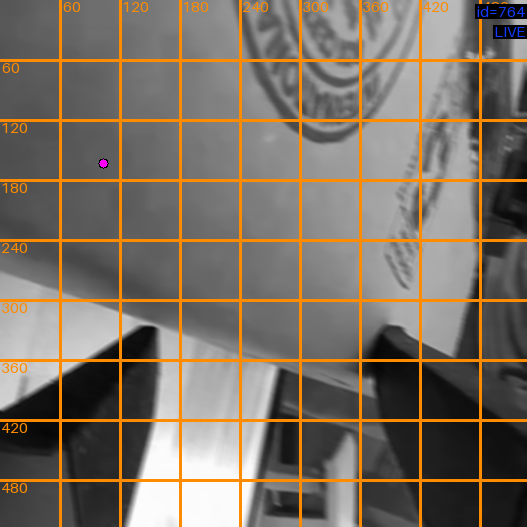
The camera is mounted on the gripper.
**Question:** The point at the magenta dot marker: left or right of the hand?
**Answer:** left

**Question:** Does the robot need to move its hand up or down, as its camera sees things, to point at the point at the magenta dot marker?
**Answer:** up

